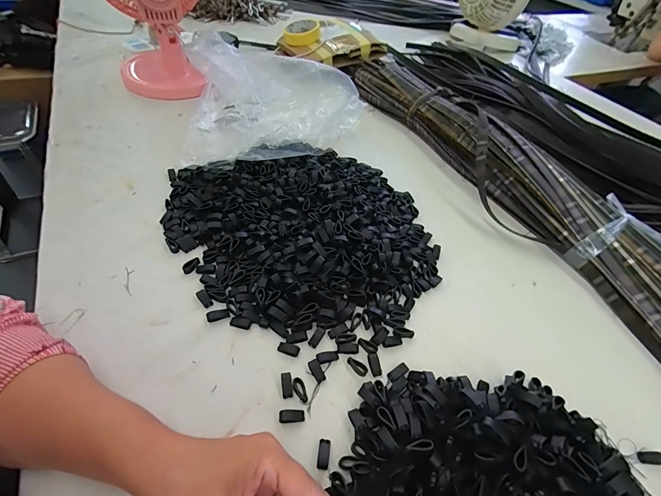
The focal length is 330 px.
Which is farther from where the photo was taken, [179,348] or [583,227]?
[583,227]

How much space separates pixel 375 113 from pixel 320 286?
1.628 feet

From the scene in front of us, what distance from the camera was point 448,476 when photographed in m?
0.26

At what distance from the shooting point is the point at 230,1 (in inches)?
41.21

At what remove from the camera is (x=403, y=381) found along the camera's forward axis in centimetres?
34.1

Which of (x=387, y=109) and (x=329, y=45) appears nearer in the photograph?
(x=387, y=109)

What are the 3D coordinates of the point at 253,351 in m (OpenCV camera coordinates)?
(-0.081, 0.109, 0.351)

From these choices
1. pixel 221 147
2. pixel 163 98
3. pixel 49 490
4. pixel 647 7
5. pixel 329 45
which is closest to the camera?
pixel 49 490

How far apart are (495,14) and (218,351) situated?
1253 millimetres

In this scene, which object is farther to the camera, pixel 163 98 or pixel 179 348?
pixel 163 98

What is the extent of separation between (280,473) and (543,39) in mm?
1498

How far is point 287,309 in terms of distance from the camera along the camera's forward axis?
1.233ft

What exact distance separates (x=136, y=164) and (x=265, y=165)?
0.20 m

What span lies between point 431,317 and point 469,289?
0.248 feet

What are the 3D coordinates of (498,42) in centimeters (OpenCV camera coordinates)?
(55.3, -67.6, 109.3)

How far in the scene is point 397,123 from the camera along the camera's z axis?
2.324ft

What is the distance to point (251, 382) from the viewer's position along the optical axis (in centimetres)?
33.0

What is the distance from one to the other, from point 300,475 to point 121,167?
513 millimetres

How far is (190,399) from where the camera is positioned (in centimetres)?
31.5

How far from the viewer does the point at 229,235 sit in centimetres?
44.0

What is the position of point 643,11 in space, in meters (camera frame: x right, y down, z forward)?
(1.177, -0.886, 1.242)

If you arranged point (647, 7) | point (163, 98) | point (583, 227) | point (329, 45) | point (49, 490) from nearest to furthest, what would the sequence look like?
1. point (49, 490)
2. point (583, 227)
3. point (163, 98)
4. point (329, 45)
5. point (647, 7)

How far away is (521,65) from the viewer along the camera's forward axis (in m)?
1.05
